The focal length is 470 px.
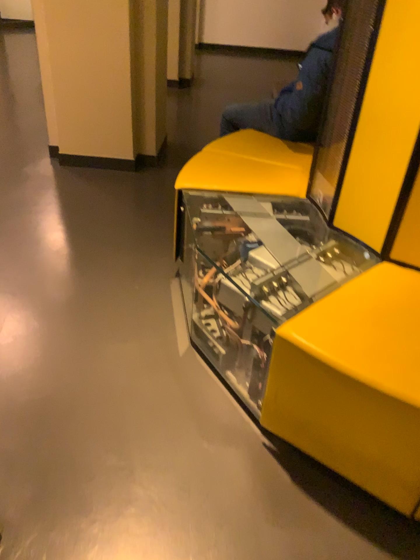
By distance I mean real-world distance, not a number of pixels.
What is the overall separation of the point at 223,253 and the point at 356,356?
2.46 ft

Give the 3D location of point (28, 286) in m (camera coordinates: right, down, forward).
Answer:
(-0.86, 0.06, 2.23)

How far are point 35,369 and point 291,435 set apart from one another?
991 mm

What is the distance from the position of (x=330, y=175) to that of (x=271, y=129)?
0.88 metres

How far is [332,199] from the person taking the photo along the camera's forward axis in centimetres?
190

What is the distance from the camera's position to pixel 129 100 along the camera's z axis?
3.16 m

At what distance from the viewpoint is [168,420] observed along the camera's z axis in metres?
1.65

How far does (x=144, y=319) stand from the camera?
2096 mm

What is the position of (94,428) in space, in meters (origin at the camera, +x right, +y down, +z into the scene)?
(-0.39, 0.53, 1.59)

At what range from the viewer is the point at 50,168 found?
3430 millimetres

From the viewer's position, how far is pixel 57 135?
337cm

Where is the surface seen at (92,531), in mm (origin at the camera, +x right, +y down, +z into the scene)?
(-329, 723, 1312)

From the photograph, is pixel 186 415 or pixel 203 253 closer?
pixel 186 415

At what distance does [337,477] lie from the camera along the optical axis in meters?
1.46

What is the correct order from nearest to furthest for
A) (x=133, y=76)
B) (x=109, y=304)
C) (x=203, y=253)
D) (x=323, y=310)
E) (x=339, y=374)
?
(x=339, y=374)
(x=323, y=310)
(x=203, y=253)
(x=109, y=304)
(x=133, y=76)

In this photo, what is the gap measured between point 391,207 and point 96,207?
1.92 metres

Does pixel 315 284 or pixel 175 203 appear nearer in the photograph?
pixel 315 284

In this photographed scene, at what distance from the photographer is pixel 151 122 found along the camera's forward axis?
10.9ft

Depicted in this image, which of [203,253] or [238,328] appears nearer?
[238,328]

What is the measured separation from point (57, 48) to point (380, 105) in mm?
2366

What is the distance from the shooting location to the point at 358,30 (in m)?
1.66

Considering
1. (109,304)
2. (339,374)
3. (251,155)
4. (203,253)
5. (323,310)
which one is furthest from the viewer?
(251,155)

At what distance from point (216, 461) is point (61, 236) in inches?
64.5
